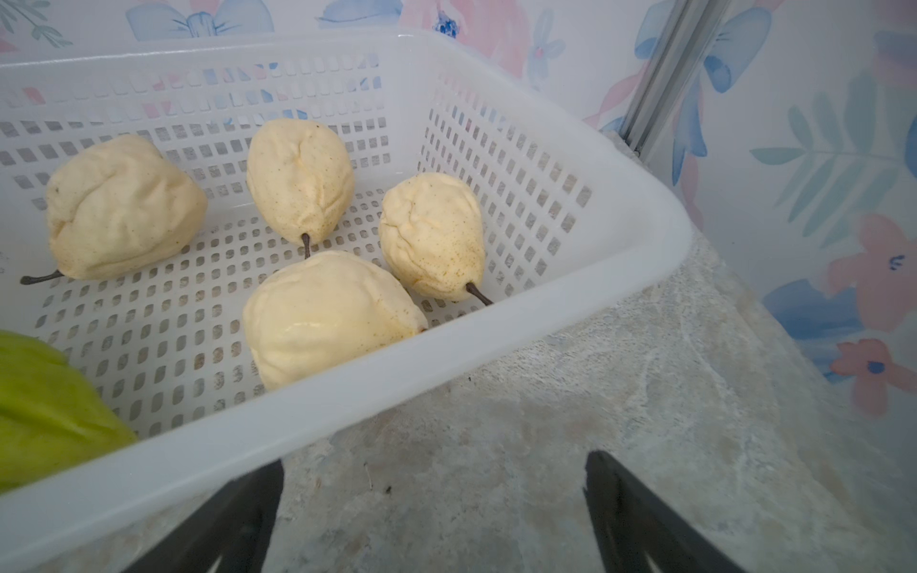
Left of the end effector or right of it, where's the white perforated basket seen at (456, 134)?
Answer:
right
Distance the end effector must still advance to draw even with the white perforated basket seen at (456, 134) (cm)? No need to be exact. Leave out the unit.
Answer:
20
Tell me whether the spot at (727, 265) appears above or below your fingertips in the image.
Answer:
above
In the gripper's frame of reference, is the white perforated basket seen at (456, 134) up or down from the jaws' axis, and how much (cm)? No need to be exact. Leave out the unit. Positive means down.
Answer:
-8
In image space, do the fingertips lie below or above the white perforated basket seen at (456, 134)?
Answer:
below
